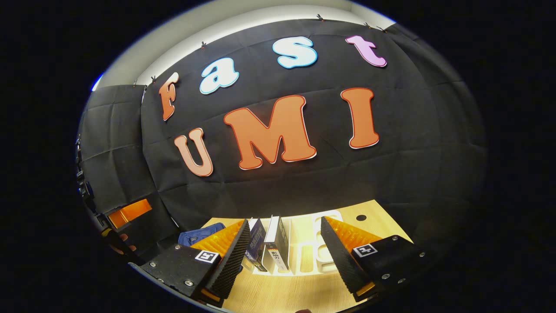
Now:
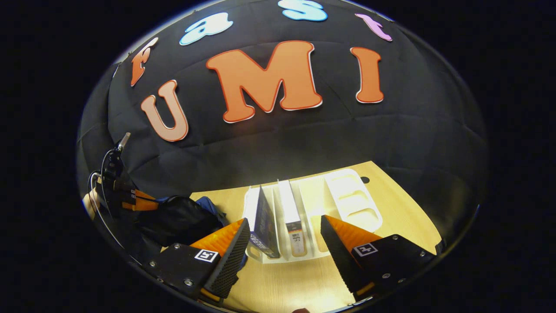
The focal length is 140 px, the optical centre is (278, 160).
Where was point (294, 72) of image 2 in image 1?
[290, 129]
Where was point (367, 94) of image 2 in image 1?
[360, 140]
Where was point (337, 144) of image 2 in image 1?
[335, 187]
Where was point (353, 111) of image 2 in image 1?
[348, 157]
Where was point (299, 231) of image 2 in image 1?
[276, 250]
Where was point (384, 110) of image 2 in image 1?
[381, 151]
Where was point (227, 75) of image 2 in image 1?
[240, 132]
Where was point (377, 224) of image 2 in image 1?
hidden
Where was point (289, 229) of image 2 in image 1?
[268, 247]
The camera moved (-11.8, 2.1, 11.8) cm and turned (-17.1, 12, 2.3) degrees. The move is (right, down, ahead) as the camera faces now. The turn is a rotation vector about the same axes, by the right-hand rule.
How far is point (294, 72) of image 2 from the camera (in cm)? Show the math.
In image 1: (290, 129)
Lens distortion: too large to triangulate
Depth: about 36.4 cm
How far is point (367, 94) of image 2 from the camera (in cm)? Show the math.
In image 1: (360, 140)
Lens distortion: too large to triangulate
Depth: about 41.9 cm
